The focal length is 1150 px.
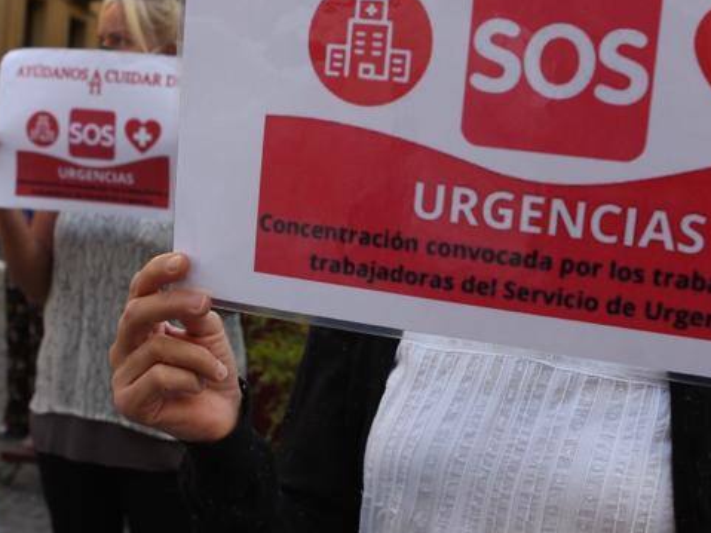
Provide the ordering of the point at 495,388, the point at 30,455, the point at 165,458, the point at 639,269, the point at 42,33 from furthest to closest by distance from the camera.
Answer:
the point at 42,33, the point at 30,455, the point at 165,458, the point at 495,388, the point at 639,269

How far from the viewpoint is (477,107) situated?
1.28 meters

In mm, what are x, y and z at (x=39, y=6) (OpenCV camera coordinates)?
(-7637, -6275, 27493)

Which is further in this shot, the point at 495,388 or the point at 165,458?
the point at 165,458

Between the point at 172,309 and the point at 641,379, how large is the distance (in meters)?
0.59

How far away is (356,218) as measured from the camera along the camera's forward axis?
134 cm

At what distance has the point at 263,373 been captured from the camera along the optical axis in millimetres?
3648

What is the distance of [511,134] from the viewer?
128 centimetres

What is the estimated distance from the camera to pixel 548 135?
50.1 inches

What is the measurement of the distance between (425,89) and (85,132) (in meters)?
1.94

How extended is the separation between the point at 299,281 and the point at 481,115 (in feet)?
0.95

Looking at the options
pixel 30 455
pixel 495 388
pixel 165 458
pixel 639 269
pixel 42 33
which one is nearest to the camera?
pixel 639 269

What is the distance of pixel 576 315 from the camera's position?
128 cm

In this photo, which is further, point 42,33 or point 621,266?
point 42,33

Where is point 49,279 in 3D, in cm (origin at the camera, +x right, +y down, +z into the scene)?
(-89, 4, 334)

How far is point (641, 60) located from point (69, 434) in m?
2.26

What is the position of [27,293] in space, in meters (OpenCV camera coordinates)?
(-0.96, 0.08, 3.38)

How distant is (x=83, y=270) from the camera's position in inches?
126

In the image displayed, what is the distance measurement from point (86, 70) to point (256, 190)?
1867 millimetres

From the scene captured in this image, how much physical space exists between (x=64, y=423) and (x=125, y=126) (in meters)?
0.81

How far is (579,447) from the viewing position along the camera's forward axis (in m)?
1.42

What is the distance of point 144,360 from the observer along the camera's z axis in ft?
4.64

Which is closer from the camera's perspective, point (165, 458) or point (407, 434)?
point (407, 434)
